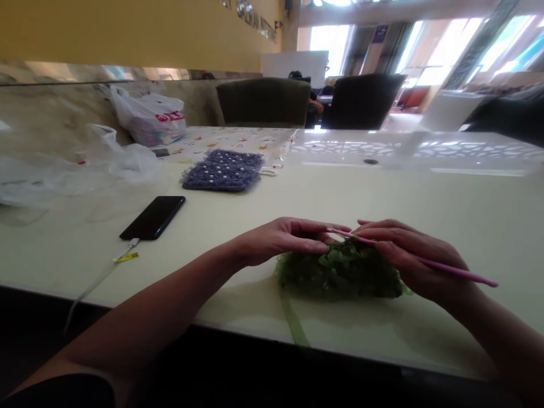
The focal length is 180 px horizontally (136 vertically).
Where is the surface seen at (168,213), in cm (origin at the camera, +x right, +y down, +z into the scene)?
(-24.7, 3.0, 42.1)

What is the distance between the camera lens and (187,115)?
125.0 centimetres

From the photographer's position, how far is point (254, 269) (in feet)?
0.930

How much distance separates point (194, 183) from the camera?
1.686ft

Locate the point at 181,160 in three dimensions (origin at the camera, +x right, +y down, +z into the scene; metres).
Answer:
(-0.359, -0.225, 0.708)

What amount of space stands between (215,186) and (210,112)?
143.1cm

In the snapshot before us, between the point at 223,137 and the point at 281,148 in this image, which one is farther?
the point at 223,137

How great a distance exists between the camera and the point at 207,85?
4.567 ft

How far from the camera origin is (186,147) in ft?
2.811

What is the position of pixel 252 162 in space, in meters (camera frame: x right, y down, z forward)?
(-0.068, -0.190, 0.613)

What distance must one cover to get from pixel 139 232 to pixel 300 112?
1.481m

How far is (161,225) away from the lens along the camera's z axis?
38.9 cm

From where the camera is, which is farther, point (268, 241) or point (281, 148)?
point (281, 148)

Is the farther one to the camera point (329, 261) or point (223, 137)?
point (223, 137)

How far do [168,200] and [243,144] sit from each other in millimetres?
563

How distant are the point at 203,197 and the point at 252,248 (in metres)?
0.335

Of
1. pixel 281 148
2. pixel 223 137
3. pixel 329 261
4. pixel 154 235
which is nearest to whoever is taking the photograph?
pixel 329 261

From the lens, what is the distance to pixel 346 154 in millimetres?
5200

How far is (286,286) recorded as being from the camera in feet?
0.756

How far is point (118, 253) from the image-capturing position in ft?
1.076

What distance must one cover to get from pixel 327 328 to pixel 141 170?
59.3 cm

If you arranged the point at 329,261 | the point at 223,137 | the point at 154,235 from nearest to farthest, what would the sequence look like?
the point at 329,261 < the point at 154,235 < the point at 223,137

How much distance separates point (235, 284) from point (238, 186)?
0.320m
